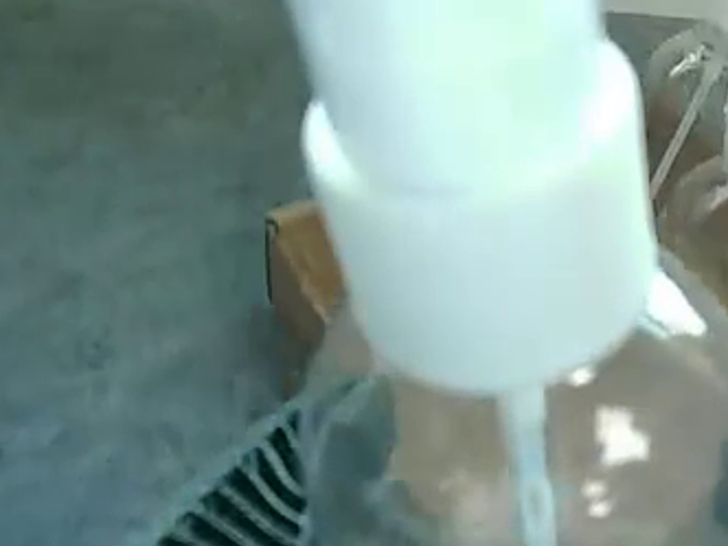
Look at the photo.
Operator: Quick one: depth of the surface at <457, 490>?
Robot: That's 8.3 cm.
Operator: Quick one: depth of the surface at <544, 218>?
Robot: That's 7.0 cm.
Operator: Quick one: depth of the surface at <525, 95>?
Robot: That's 6.6 cm.
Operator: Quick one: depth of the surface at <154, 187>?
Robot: That's 35.9 cm.
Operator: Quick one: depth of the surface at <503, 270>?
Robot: That's 7.2 cm.
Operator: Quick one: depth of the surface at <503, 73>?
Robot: That's 6.4 cm.
